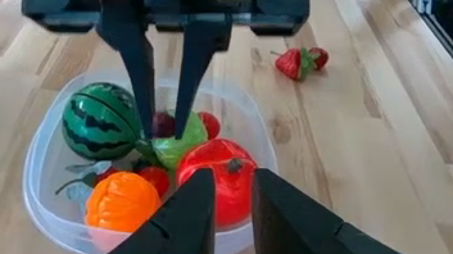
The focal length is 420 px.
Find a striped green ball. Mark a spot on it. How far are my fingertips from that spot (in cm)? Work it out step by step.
Where the fingertips would meet: at (240, 190), depth: about 11.0 cm
Striped green ball: at (100, 118), depth: about 30.5 cm
Ahead = object depth - fingertip depth = 30.5 - 11.0 = 19.5 cm
Right of the fingertips: about -8.5 cm
Down from the fingertips: about -1.9 cm
Straight-line distance = sqrt(ahead^2 + right^2 + down^2) = sqrt(19.5^2 + (-8.5)^2 + (-1.9)^2) = 21.4 cm
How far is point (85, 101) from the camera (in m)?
0.307
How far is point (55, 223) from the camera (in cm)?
27.1
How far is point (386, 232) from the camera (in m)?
0.324
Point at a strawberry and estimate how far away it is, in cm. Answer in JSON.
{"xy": [294, 63], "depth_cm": 46.5}
